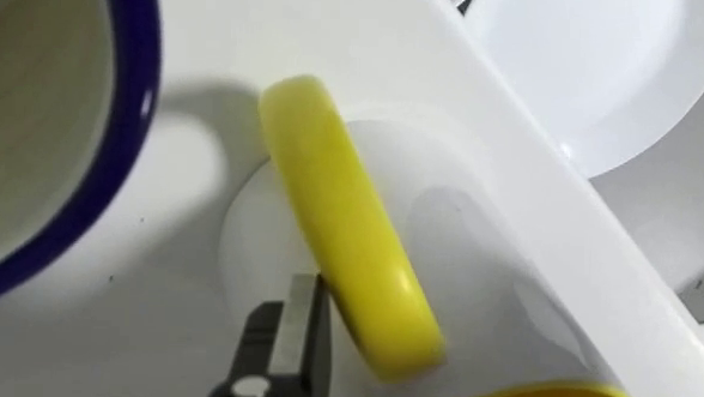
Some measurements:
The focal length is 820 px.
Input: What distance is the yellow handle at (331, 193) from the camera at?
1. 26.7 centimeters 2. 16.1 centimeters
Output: 2. 16.1 centimeters
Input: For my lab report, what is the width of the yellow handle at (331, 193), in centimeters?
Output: 1.6 centimeters.
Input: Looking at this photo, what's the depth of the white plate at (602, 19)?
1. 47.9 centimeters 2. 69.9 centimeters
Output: 1. 47.9 centimeters
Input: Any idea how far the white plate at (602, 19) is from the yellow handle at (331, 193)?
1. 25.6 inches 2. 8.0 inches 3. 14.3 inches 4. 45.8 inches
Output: 3. 14.3 inches
